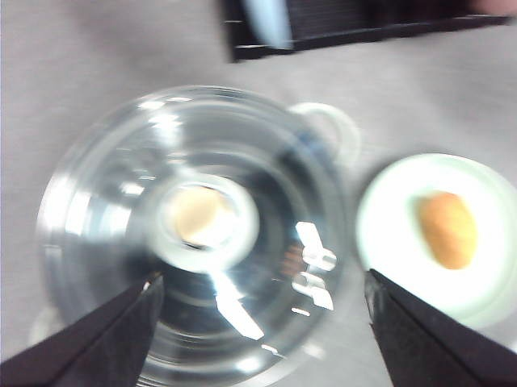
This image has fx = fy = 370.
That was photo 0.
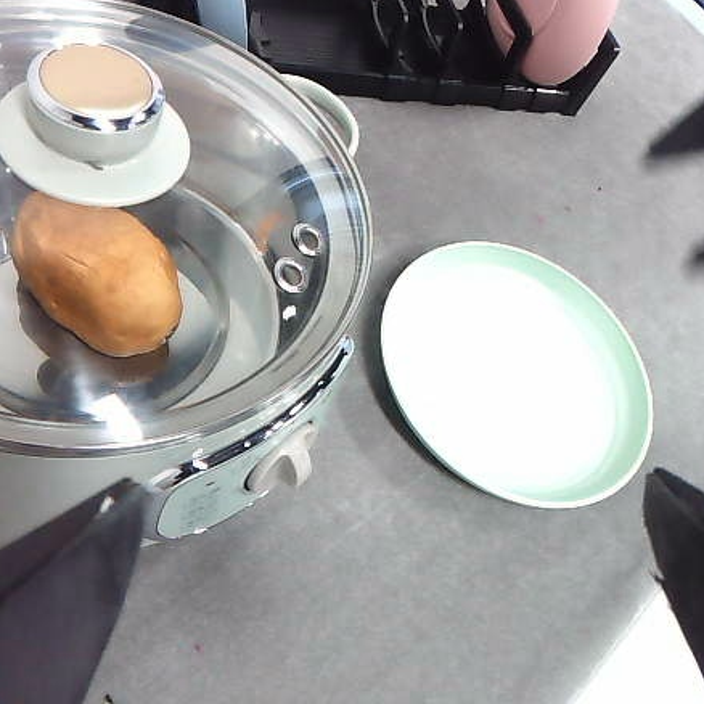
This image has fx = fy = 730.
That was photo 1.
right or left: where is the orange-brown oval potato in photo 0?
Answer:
right
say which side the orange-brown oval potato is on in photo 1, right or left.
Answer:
left
